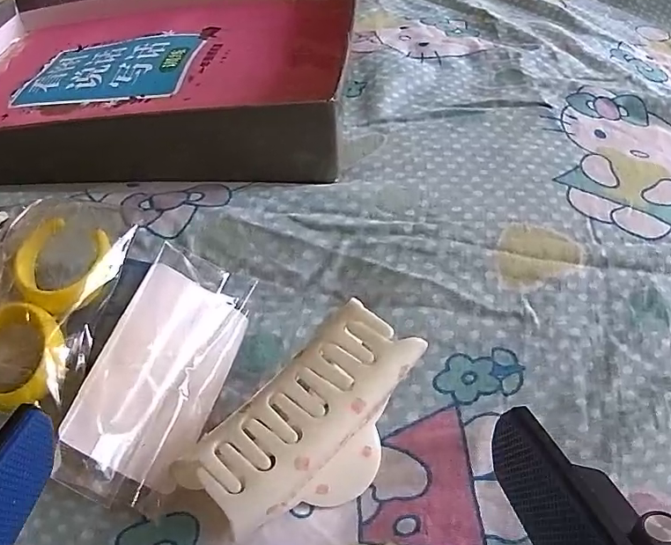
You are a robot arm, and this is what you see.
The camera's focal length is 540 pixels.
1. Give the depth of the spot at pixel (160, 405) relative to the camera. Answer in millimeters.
155mm.
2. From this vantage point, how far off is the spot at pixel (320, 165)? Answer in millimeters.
225mm.
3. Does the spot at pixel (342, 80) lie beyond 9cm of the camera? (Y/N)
Y.
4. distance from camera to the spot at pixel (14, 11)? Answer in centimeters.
37.2cm.
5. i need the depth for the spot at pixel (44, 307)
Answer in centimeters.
16.0cm.
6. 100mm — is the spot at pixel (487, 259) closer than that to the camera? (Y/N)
N.
